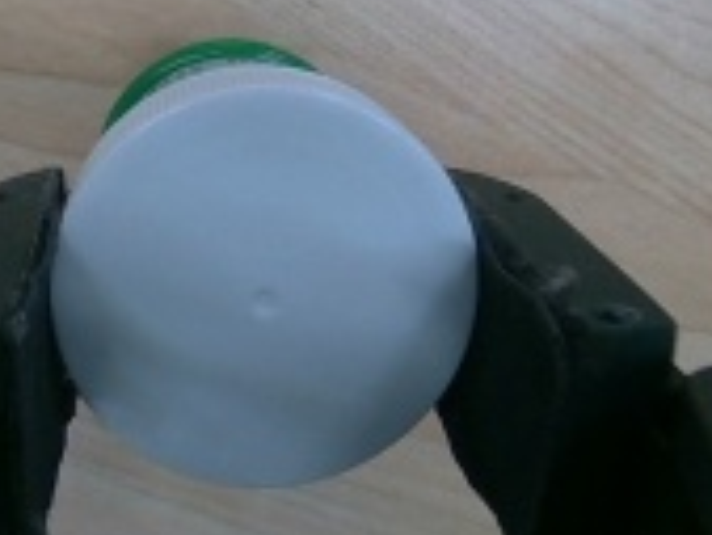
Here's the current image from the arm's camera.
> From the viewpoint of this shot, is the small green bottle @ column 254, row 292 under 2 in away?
no
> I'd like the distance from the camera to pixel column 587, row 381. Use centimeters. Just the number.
8
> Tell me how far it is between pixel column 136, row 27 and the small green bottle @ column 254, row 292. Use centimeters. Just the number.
7
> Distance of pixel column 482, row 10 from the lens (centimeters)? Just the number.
15
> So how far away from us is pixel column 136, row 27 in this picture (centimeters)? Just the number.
14
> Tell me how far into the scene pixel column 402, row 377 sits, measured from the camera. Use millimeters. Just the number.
94
